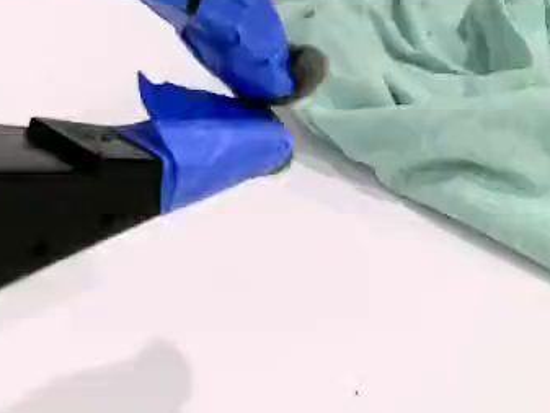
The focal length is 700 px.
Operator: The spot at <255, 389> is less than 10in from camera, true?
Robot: Yes
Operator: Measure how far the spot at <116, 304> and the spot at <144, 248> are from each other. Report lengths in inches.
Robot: About 0.7in
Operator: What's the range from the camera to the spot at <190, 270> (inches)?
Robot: About 7.3in
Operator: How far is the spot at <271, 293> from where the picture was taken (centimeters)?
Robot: About 18.2cm
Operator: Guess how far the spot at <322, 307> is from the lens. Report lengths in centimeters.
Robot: About 17.9cm
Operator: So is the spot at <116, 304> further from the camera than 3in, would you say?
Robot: Yes
